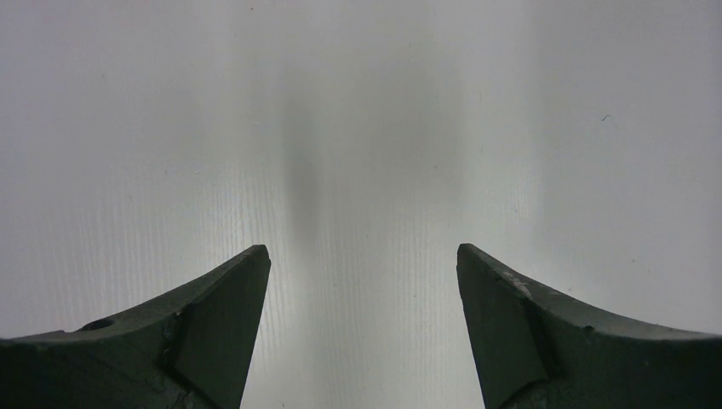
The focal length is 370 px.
Quick one: the spot at (639, 150) nearer the lens than the spot at (8, 207)?
No.
Does the camera see the spot at (604, 25) from a shorter distance than the spot at (221, 48)?
No.
Find the depth of the spot at (378, 210). Report lengths in cm. Digits only.
30.4
Tell me the distance from the camera to the spot at (645, 274). Report lengths in cm. Digits only.
34.5
